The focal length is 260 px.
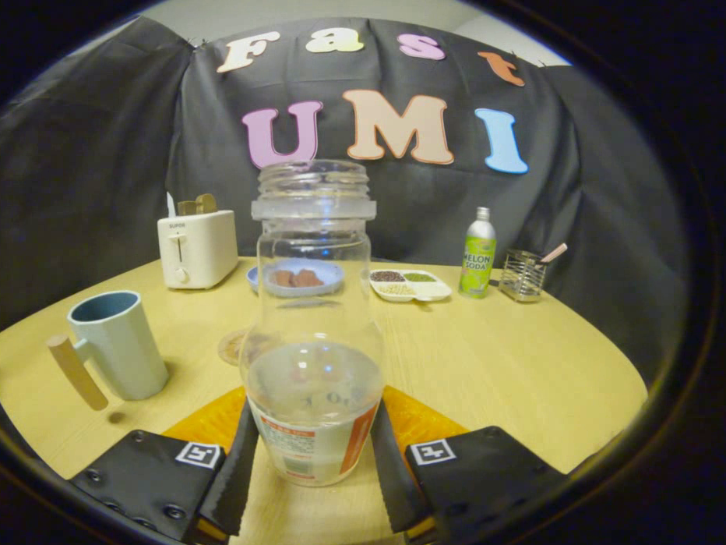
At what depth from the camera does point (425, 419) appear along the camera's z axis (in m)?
0.099

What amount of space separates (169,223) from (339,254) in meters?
0.496

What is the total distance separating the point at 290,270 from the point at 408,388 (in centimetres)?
22.5

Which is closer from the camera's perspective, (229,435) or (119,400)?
(229,435)

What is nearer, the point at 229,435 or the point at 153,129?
the point at 229,435

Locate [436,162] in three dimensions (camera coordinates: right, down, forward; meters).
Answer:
(0.261, -0.419, 0.763)

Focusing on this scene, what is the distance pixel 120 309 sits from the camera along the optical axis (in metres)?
0.173

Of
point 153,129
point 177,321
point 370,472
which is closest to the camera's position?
point 370,472

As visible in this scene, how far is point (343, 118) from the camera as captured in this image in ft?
2.423

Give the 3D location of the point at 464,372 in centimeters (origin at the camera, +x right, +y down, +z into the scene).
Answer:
(12.7, 13.2, 26.8)

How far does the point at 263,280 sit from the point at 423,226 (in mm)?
801

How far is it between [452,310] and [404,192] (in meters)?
0.526

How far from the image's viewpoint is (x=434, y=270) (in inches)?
25.43

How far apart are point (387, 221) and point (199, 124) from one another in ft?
3.041

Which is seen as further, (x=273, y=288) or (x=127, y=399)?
(x=127, y=399)

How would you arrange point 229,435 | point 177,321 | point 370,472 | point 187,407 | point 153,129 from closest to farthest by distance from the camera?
point 229,435 → point 370,472 → point 187,407 → point 177,321 → point 153,129

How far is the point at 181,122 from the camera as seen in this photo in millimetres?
721

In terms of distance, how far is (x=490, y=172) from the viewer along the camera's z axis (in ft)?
2.458

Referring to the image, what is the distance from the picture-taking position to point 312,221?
0.077m

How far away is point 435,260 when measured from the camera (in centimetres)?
85.6

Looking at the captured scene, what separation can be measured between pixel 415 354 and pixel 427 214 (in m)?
0.630

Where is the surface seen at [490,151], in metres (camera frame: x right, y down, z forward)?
(0.474, -0.487, 0.729)

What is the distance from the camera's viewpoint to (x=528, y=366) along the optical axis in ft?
0.894
